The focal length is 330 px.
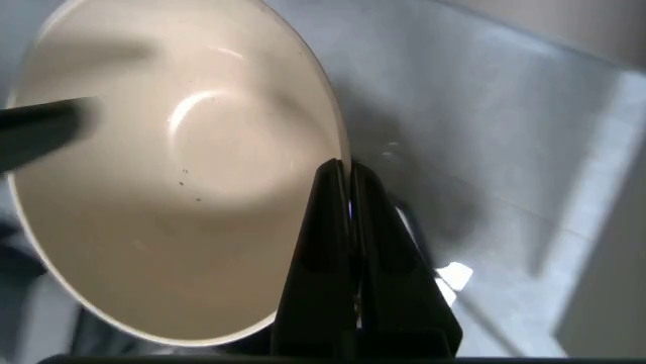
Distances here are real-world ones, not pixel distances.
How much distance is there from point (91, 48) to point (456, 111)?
609 millimetres

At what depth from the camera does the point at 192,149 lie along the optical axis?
0.193m

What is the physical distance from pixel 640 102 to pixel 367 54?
1.547 feet

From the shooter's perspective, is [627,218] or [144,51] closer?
[144,51]

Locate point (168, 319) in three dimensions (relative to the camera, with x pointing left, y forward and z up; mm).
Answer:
(68, 147, -62)

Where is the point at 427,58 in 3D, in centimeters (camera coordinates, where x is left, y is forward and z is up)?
(-20.5, 63.0, 23.3)

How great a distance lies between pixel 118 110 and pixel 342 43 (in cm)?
57.5

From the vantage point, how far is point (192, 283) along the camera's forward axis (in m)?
0.166

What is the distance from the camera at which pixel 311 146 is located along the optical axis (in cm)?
16.9

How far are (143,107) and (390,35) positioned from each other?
57.4 cm

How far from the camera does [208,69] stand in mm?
172

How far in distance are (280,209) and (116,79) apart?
103 millimetres

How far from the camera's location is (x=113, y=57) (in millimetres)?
152

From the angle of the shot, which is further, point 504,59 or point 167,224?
point 504,59

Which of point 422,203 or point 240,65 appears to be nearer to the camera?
point 240,65

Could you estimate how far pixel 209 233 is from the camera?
0.186 meters

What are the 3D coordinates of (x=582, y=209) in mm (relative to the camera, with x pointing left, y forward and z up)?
(-476, 594, -54)

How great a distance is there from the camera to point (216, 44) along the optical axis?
160 millimetres

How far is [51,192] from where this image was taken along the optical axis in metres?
0.150

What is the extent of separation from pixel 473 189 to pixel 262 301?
59.2 centimetres

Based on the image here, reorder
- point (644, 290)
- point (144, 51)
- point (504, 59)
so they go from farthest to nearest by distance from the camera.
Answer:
point (504, 59) → point (644, 290) → point (144, 51)

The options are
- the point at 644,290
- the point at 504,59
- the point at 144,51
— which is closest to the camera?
the point at 144,51

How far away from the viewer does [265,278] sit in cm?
15.8
